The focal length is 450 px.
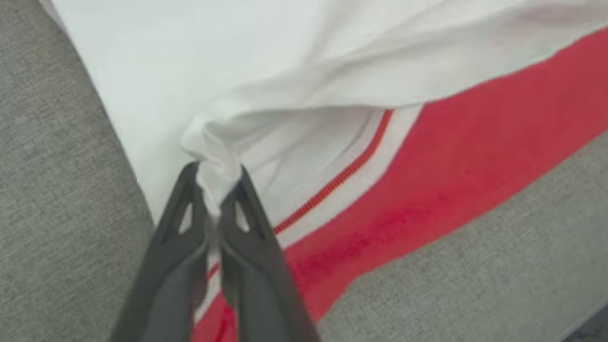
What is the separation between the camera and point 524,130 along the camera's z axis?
0.633 feet

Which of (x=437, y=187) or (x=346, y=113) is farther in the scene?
(x=437, y=187)

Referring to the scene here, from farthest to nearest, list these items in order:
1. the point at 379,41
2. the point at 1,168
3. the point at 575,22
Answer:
the point at 575,22
the point at 379,41
the point at 1,168

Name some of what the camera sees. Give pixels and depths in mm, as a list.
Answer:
- white sleeve (250, 14): 151 mm

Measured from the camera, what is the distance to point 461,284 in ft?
0.634

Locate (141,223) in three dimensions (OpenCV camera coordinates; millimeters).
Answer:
(-56, 19, 149)

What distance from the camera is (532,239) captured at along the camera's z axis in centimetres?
20.4

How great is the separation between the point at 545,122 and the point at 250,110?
0.123 metres

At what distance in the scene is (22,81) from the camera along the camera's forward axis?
5.31 inches

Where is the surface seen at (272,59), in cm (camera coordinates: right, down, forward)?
(-1.1, -3.8, 15.3)

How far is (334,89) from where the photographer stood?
6.04 inches

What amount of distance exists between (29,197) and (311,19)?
11.6 centimetres

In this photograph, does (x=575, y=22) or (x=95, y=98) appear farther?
(x=575, y=22)

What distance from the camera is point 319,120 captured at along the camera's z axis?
154 mm

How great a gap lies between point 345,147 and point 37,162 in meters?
0.106

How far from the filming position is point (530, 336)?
0.677 ft

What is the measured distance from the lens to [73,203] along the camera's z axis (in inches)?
5.55

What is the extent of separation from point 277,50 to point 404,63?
44 millimetres
